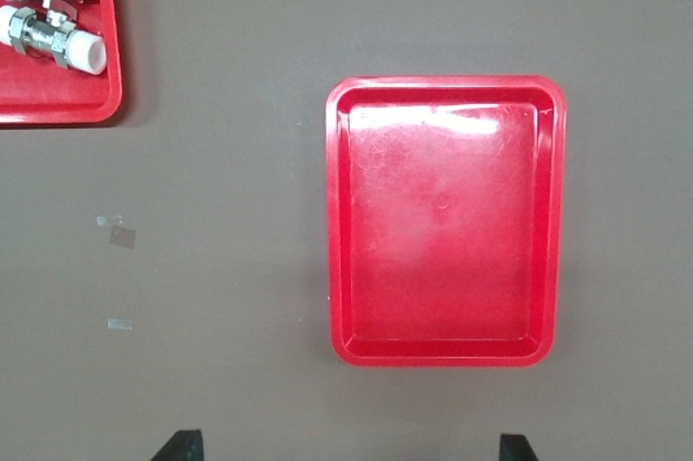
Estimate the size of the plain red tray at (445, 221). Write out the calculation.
Physical size ≈ 33.0 cm
Opposite edges: (445, 77), (445, 366)
Size in the image = 366 − 77 = 289 px
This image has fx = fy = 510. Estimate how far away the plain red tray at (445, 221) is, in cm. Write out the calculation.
Distance from the camera = focal length × physical size / size in the image = 510 × 33.0 / 289 = 58.2 cm
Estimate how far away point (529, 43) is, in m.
0.561
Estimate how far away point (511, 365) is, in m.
0.597
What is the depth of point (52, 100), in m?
0.579
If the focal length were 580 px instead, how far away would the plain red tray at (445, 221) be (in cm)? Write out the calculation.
Distance from the camera = focal length × physical size / size in the image = 580 × 33.0 / 289 = 66.2 cm
